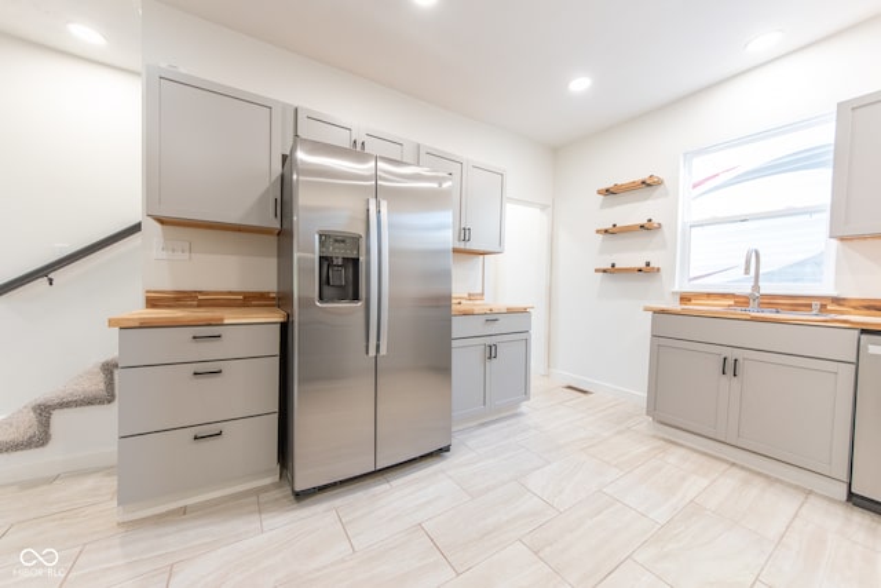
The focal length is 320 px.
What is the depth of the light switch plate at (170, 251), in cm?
201.0
